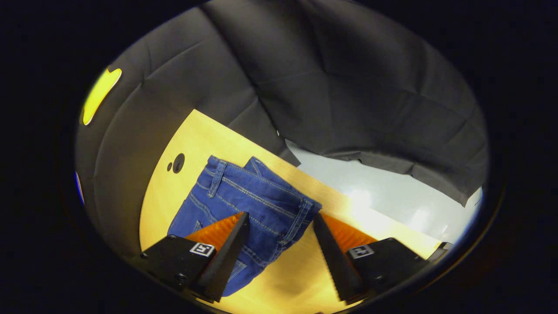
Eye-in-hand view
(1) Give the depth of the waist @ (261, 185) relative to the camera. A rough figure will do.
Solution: around 0.14 metres
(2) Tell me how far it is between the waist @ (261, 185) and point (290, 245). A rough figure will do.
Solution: around 0.08 metres
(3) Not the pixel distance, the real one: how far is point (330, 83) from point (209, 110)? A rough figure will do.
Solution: around 0.37 metres
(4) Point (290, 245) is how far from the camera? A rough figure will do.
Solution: around 0.12 metres
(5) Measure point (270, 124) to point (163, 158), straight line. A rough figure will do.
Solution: around 0.43 metres
